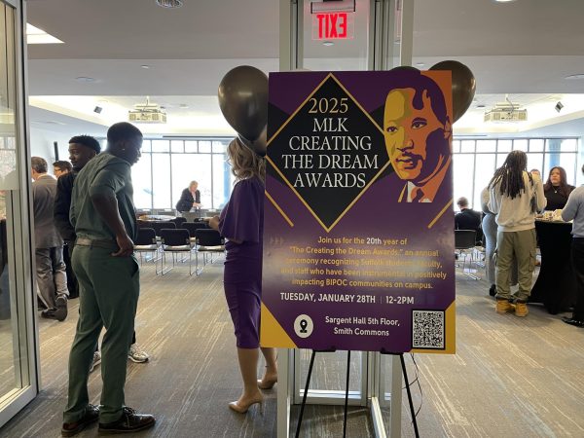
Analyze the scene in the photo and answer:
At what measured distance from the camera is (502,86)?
5.93m

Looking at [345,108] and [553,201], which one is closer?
[345,108]

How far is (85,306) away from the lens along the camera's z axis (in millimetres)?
2160

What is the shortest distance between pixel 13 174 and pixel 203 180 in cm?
1139

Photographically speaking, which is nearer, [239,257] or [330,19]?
[330,19]

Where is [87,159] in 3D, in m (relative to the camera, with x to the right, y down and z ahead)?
(-1.44, -0.42, 2.91)

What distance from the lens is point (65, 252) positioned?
16.8 feet

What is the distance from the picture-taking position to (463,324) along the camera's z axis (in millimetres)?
4109

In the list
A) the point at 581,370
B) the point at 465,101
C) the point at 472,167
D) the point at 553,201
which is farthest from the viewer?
the point at 472,167

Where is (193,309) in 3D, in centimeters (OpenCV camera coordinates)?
(-109, 99, 457)

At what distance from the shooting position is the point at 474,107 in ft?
31.6

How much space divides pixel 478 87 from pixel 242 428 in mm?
5890

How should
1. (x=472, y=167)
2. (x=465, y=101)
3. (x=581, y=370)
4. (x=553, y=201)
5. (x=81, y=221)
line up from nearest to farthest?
(x=465, y=101), (x=81, y=221), (x=581, y=370), (x=553, y=201), (x=472, y=167)

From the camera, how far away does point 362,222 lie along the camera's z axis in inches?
54.3

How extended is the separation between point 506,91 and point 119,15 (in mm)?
5643

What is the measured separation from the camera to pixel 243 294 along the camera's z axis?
2320mm

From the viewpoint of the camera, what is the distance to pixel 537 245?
512 cm

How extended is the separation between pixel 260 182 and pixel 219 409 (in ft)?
4.52

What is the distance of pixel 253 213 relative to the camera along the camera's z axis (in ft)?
7.32

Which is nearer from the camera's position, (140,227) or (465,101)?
(465,101)

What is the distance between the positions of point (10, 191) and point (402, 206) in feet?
7.54

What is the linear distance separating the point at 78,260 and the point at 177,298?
9.89 ft

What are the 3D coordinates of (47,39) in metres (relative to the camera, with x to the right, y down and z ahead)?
(-2.26, -1.66, 3.83)
